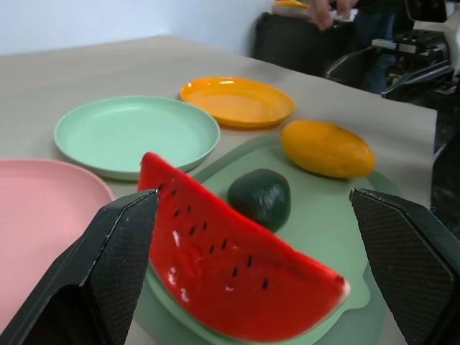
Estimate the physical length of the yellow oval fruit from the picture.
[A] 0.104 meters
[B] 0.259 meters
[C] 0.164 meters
A

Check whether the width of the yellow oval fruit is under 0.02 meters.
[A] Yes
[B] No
B

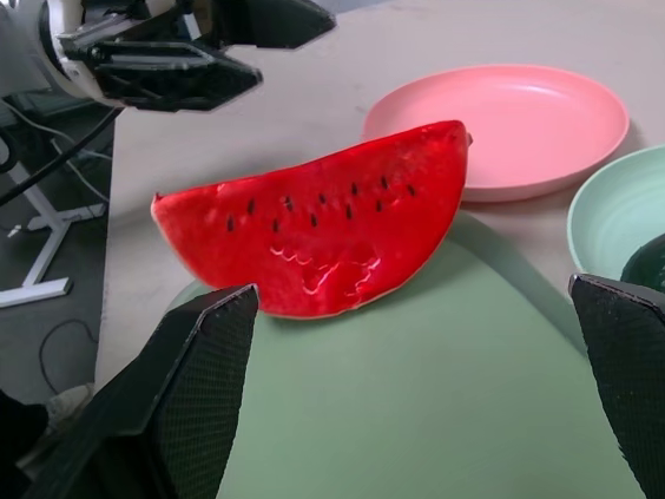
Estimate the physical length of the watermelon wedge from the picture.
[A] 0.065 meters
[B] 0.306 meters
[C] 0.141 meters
C

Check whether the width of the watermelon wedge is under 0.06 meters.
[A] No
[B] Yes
A

